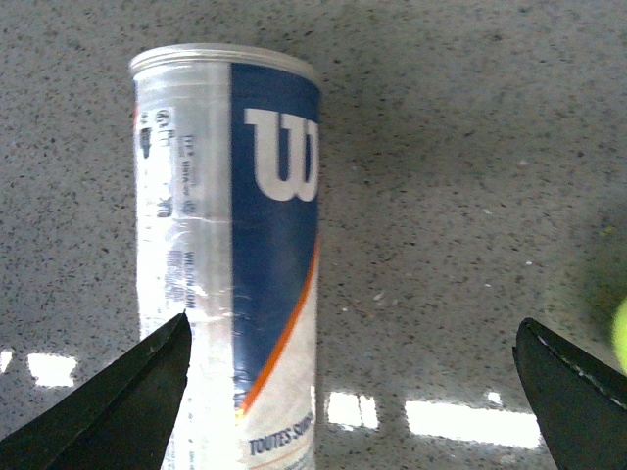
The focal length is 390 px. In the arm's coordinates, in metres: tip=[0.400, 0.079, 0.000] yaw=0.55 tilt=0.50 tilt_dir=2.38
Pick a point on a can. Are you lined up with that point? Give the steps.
Can: at (227, 115)
Spot straight below the gripper: (355, 276)
Offset right in the image ≈ -0.040 m
Offset up in the image ≈ 0.061 m
Image right, in the arm's axes = (cos(yaw), sin(yaw)) = (cos(0.55), sin(0.55)) = (0.853, 0.523)
Image up, in the arm's axes = (-sin(yaw), cos(yaw)) = (-0.523, 0.853)
Move = offset right * image right + offset up * image up = -0.040 * (0.853, 0.523) + 0.061 * (-0.523, 0.853) = (-0.066, 0.031) m
Target = tip + move = (0.400, 0.079) + (-0.066, 0.031) = (0.334, 0.110) m
Length of the move = sqrt((-0.066)^2 + 0.031^2) = 0.073 m
Lined up (within 0.02 m)? 0.073 >= 0.02, so no
